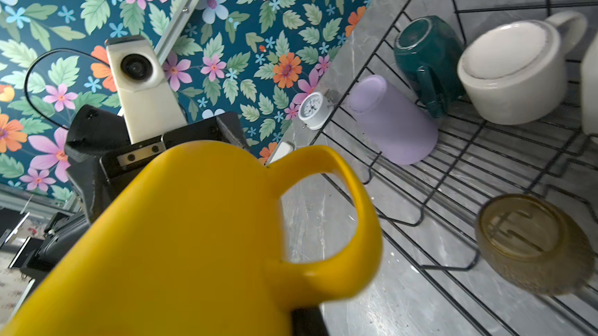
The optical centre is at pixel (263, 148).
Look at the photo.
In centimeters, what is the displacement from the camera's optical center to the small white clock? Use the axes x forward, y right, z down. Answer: (60.1, 7.7, -8.8)
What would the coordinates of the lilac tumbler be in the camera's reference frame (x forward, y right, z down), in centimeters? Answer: (31.1, 14.6, -3.0)
